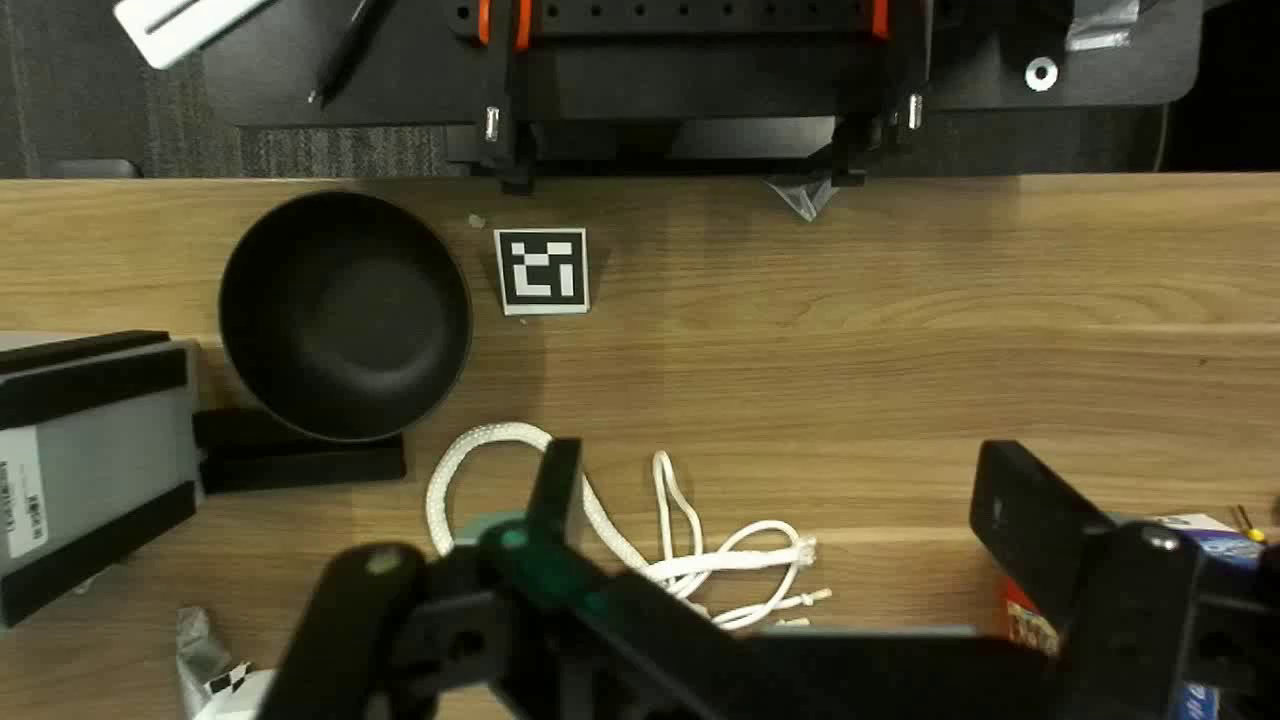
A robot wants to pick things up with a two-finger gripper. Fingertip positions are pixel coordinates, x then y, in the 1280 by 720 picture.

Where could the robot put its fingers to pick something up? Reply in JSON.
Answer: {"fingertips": [[219, 349], [343, 344]]}

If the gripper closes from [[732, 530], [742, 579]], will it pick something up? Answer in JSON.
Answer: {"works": true}

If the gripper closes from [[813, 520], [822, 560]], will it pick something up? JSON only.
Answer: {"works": false, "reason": "slips"}

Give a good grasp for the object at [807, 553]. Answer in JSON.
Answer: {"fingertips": [[734, 534], [740, 575]]}

